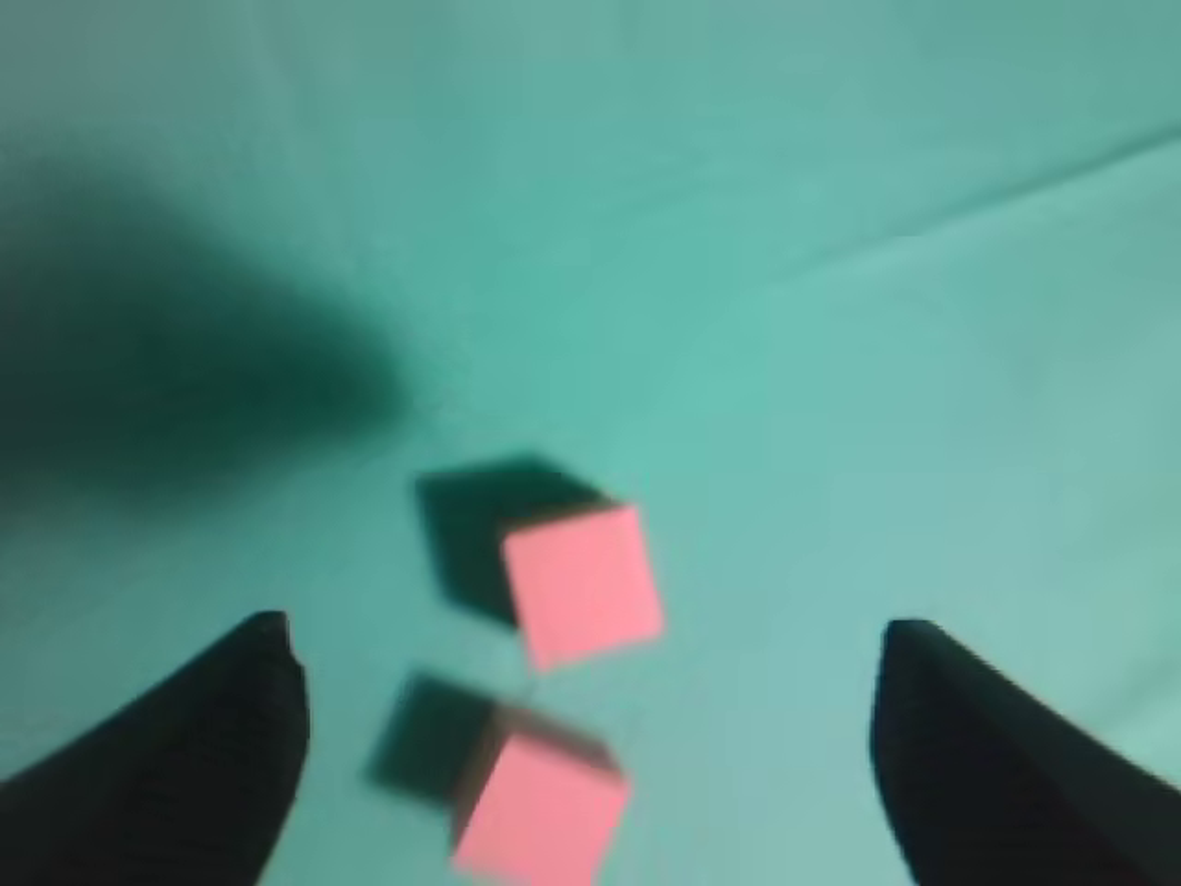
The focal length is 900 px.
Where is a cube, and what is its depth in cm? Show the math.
Position in the image: (580, 573)
Opposite edges: (564, 515), (601, 651)
Size in the image = sqrt((601 - 564)**2 + (651 - 515)**2) = 141 px
Actual size ~ 3.0 cm
Distance from the camera = focal length * actual size / size in the image = 900 * 3.0 / 141 = 19.1 cm
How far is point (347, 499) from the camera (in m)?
0.207
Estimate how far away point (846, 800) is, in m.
0.234
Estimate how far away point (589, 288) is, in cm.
21.5
